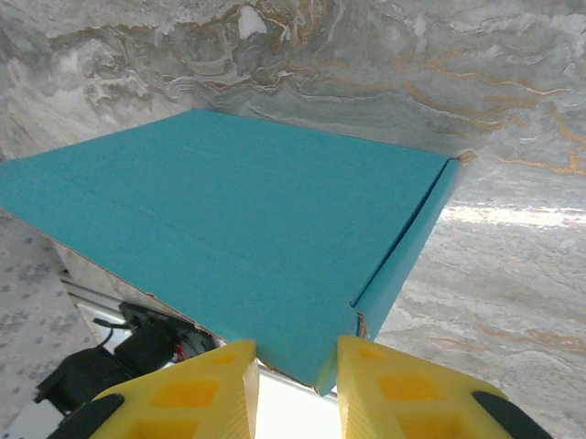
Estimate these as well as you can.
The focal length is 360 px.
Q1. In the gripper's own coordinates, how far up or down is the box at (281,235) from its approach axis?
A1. up by 1.1 centimeters

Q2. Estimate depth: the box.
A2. about 13.2 centimeters

